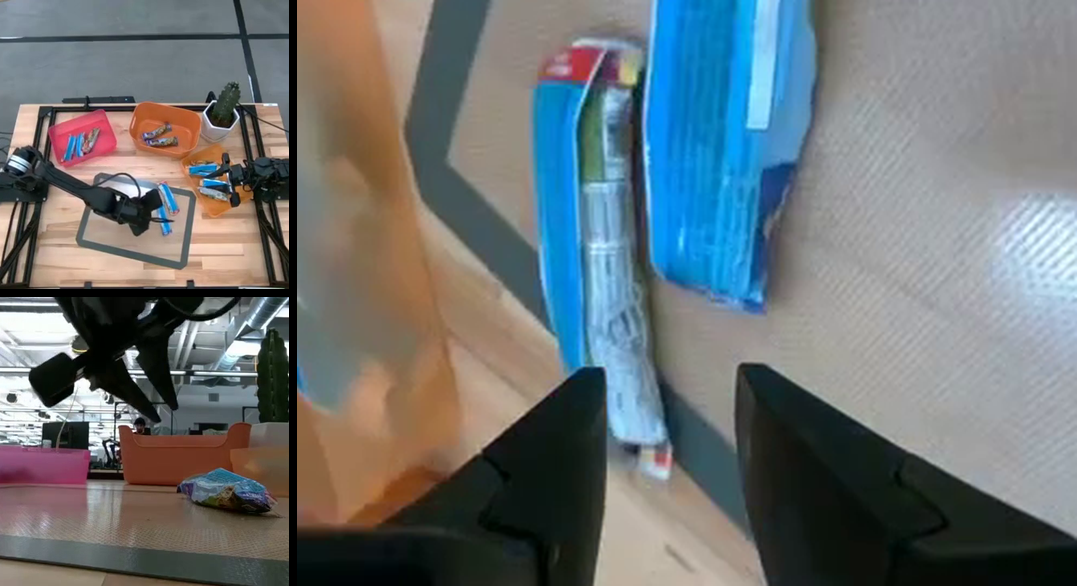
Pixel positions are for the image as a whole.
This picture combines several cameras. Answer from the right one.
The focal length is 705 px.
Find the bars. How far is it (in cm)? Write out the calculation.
Position in the image: (662, 163)
Edge pixels: (643, 89), (814, 99)
Apparent size = sqrt((814 - 643)^2 + (99 - 89)^2) = 171 px
Actual size ≈ 4.1 cm
Distance from the camera = focal length * actual size / apparent size = 705 * 4.1 / 171 = 16.9 cm
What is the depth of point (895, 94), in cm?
16.1
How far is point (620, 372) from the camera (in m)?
0.222
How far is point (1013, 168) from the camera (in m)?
0.151
